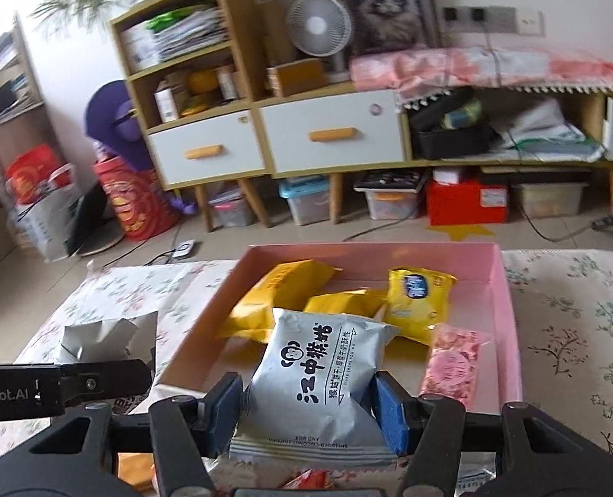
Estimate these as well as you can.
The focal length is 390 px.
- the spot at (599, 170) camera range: 96.6 cm
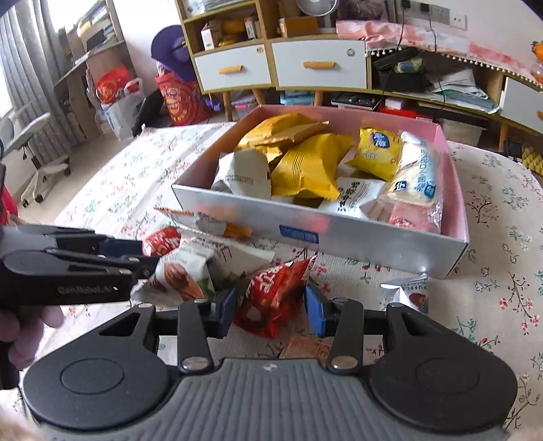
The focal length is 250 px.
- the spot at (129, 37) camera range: 115.3 cm
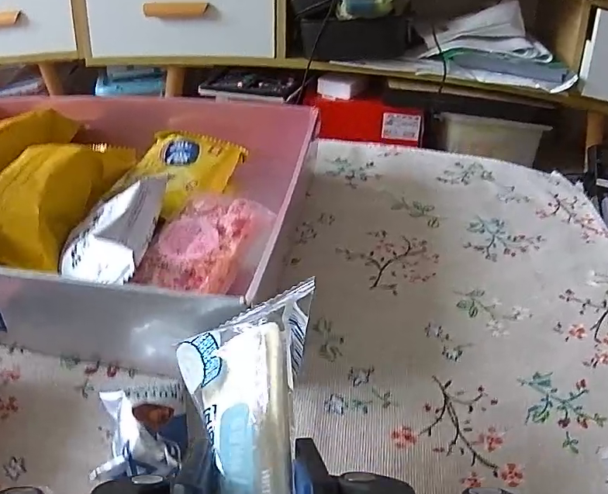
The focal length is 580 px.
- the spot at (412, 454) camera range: 20.3 cm
